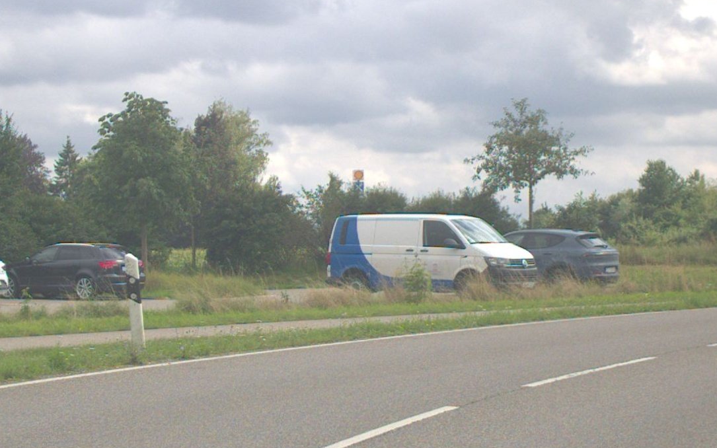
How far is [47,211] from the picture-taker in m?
70.7

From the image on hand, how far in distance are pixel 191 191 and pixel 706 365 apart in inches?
1560

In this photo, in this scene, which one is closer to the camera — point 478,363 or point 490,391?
point 490,391

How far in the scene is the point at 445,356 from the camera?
22.1 metres

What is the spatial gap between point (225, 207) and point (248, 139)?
2.27 meters

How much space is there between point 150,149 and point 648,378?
40.6m

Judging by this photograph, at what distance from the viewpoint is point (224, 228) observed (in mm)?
71921

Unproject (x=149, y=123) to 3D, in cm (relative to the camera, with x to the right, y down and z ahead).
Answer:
(-559, -265, 6030)

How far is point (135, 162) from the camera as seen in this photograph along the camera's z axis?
60.2 metres

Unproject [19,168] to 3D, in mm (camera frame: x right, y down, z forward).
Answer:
(-10491, -1710, 69748)

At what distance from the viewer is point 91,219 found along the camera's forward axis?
7095 cm

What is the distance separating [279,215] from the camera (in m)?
71.3

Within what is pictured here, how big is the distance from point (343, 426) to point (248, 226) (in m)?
56.4

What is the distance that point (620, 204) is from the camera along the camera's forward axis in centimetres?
7452

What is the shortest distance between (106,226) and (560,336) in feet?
152

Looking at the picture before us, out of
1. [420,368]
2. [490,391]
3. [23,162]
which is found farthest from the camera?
[23,162]

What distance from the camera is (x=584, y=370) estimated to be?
2030cm

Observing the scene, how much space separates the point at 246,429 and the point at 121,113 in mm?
46439

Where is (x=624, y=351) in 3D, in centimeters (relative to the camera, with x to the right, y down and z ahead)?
(270, 129, 2319)

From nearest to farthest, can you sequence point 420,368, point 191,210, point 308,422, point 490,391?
point 308,422 < point 490,391 < point 420,368 < point 191,210

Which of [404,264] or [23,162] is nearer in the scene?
[404,264]

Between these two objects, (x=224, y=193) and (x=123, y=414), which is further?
(x=224, y=193)

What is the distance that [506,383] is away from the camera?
740 inches
